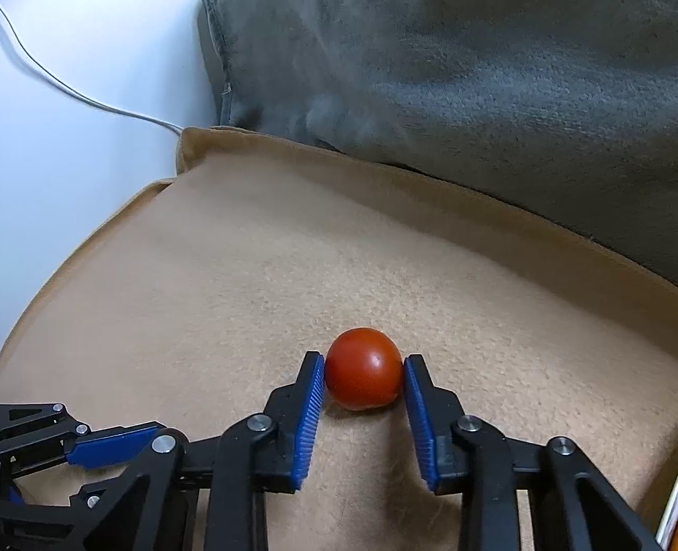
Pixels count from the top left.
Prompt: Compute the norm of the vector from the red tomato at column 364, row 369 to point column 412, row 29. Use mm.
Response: I'd say 157 mm.

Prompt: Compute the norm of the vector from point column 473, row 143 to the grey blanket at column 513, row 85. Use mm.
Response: I'd say 37 mm.

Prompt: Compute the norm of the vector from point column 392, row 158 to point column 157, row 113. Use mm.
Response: I'd say 248 mm.

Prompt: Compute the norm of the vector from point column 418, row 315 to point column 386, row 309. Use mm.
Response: I'd say 16 mm.

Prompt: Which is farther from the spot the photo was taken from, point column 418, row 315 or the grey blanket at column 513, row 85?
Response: Point column 418, row 315 is the farther one.

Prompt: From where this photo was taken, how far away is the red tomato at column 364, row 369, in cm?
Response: Looks like 11.2 cm.

